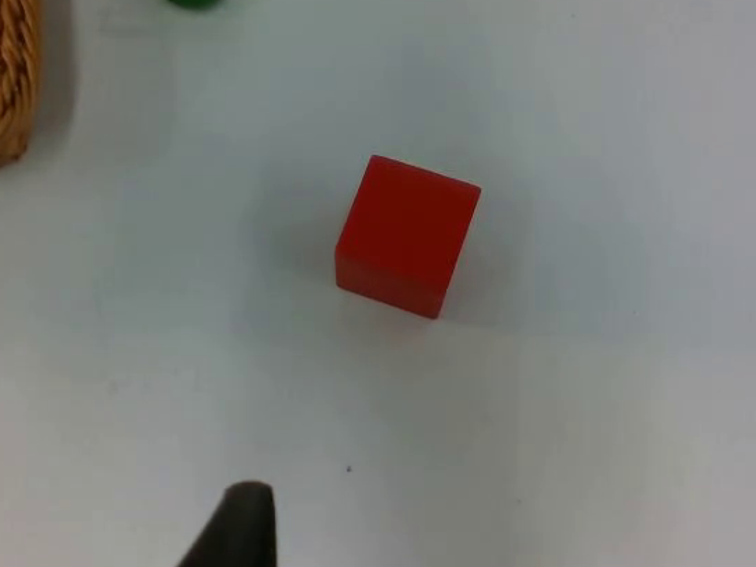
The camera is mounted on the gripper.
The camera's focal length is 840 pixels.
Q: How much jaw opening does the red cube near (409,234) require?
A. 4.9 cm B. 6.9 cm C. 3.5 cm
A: A
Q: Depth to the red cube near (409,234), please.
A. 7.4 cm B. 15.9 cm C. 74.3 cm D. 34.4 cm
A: D
